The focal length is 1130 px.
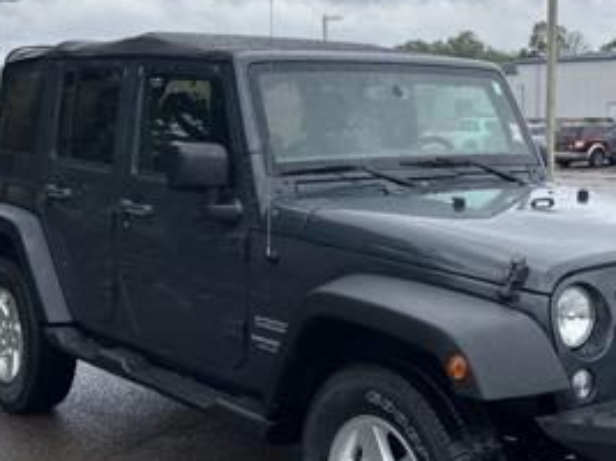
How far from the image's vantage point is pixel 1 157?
6.27m

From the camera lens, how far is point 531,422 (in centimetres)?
371

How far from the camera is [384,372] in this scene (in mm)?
3686

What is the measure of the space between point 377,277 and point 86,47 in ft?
8.15

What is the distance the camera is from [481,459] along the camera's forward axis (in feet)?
11.3

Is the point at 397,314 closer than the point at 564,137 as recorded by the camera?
Yes

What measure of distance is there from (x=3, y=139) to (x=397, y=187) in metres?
2.76

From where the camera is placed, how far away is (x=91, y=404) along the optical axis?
6.35 m

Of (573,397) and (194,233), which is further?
(194,233)

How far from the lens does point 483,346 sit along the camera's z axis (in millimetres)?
3296

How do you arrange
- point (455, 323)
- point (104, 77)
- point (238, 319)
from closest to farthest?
point (455, 323), point (238, 319), point (104, 77)

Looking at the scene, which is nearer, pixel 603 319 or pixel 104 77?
pixel 603 319

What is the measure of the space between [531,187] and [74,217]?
2.20 meters

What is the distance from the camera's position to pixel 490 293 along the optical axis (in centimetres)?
348

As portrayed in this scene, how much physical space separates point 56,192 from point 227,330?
1.61 meters

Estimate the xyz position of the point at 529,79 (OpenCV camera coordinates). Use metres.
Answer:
(13.94, -9.51, 70.11)

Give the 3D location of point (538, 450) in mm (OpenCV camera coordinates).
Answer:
(779, 742, 3802)

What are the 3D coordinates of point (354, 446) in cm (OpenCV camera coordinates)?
(16, 73, 384)

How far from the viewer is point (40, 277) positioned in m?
5.61

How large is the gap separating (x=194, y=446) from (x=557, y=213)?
237 centimetres

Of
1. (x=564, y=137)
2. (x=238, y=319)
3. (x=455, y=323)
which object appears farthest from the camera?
(x=564, y=137)

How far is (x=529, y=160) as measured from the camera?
16.8 ft

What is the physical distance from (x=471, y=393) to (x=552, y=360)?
0.28m
